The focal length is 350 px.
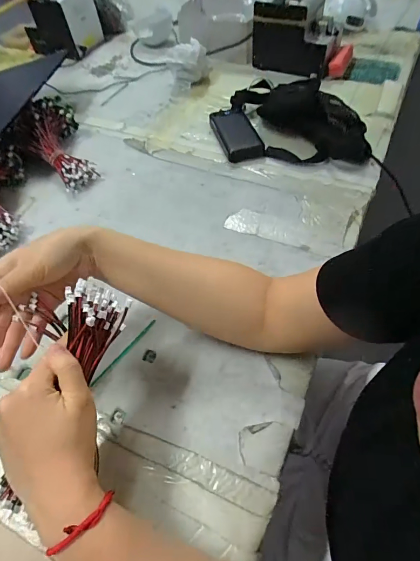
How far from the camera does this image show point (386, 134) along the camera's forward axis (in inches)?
29.10

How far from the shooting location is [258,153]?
0.69 metres

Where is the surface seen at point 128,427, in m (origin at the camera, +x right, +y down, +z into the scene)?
(-0.094, 0.170, 0.407)

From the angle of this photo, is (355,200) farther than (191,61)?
No

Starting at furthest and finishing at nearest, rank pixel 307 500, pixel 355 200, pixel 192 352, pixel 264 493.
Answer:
pixel 355 200 → pixel 307 500 → pixel 192 352 → pixel 264 493

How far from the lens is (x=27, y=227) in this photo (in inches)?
24.11

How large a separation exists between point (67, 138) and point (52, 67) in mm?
362

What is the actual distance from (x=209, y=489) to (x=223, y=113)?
0.72 m

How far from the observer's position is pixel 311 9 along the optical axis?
890 mm

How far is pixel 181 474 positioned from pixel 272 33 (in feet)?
3.08

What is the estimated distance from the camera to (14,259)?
337mm

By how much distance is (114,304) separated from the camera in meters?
0.35

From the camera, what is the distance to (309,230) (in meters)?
0.57

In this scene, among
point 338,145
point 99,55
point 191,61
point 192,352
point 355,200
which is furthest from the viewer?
point 99,55

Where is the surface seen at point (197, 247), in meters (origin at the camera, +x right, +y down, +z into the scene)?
(-0.020, -0.055, 0.578)

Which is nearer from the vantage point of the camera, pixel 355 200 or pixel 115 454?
pixel 115 454

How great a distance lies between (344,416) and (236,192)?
43.6 centimetres

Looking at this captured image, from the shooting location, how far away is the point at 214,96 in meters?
0.86

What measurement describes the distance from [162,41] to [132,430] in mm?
1117

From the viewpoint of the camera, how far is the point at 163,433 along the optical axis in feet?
1.32

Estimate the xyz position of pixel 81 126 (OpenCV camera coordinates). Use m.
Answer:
(-0.284, -0.340, 0.773)

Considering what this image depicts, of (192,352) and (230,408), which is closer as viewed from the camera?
(230,408)

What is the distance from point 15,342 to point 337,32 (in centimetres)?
102.8
